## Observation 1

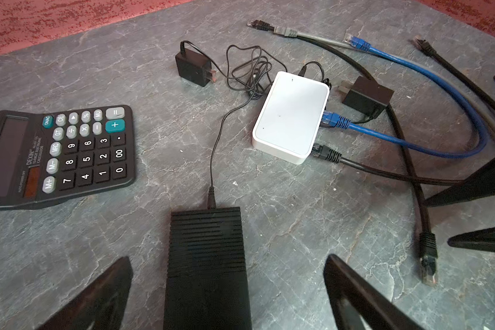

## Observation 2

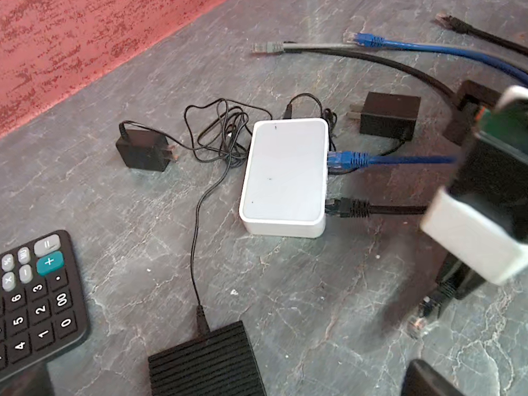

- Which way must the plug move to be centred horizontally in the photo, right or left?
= right
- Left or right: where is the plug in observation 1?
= right
